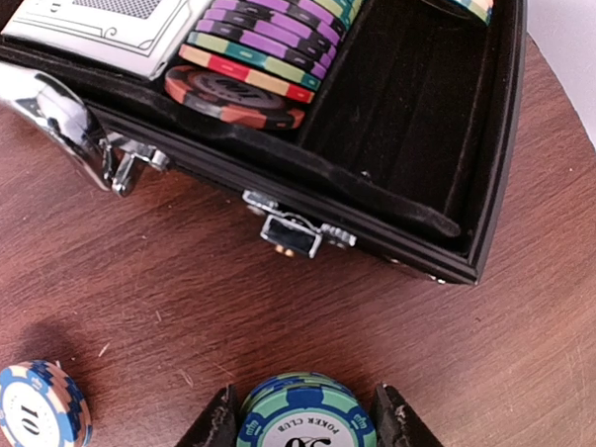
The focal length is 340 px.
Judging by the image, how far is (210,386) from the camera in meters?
0.097

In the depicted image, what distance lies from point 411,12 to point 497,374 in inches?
5.60

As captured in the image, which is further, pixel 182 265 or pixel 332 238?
pixel 182 265

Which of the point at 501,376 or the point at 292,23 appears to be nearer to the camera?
the point at 292,23

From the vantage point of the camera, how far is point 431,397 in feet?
0.320

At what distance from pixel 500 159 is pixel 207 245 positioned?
0.090 m

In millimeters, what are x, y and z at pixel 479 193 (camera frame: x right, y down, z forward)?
(47, -8, 77)

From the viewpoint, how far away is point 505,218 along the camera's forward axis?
10.8 centimetres

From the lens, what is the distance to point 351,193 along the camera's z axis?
71mm

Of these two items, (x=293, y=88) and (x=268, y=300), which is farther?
(x=268, y=300)

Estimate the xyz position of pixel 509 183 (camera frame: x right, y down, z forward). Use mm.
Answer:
(80, -15, 110)

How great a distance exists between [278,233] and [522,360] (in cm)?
10.5

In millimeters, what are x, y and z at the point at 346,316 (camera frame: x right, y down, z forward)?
(15, 29, 101)

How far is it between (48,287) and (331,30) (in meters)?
0.128

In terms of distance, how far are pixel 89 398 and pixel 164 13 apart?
135 mm

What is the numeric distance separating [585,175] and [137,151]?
0.572 feet

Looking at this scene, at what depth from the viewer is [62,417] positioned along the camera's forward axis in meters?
0.076

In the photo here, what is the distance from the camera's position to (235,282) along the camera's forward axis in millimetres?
102

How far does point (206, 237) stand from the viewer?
0.341ft

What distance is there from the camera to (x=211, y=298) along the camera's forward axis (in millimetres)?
101

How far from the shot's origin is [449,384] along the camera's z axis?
9.8cm
